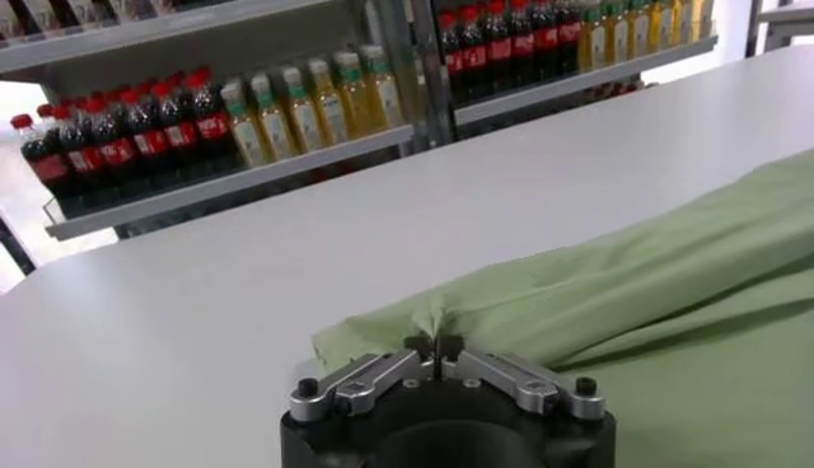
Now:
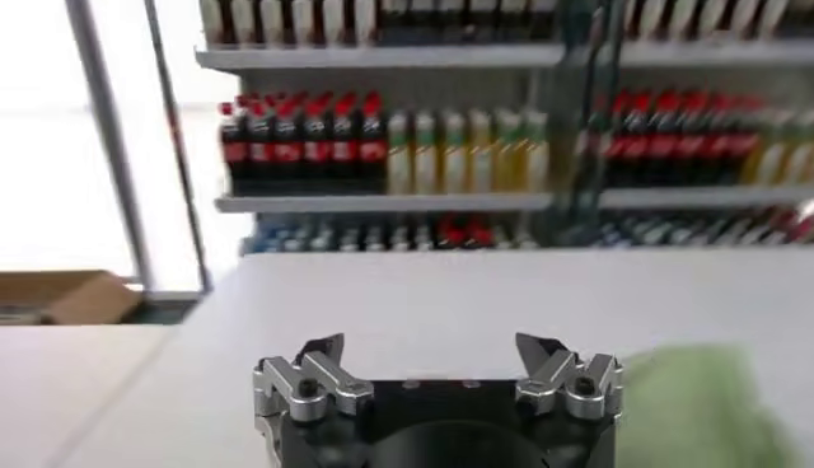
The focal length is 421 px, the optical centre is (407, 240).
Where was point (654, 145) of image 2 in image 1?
[493, 51]
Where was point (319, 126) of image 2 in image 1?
[142, 115]
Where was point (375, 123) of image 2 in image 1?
[208, 97]
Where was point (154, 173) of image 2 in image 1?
out of view
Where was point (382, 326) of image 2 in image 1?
[189, 286]
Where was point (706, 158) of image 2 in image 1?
[544, 51]
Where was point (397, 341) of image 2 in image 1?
[203, 295]
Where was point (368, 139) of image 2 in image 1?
[203, 115]
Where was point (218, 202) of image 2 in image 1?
[51, 230]
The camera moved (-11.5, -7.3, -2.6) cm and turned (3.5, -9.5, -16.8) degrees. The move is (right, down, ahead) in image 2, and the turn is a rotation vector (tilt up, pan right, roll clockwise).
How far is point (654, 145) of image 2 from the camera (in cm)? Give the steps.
In image 1: (493, 51)
Lens distortion: small
With the camera's turn undone = (493, 51) rotated by (-3.5, 9.5, 16.8) degrees = (615, 115)
Shift in x = 615 - 654 = -39 px
Pixels from centre = 615 - 407 = 208 px
Depth = (focal length * move right - pixels from centre * move ahead) / shift = (421 * (-11.5) - 208 * (-2.6)) / (-39) = (-4841.5 - (-540.8)) / (-39) = -4300.7 / (-39) = 110.3 cm
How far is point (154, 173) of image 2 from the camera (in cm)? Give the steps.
In image 1: out of view, so can't triangulate
Estimated depth: about 176.3 cm
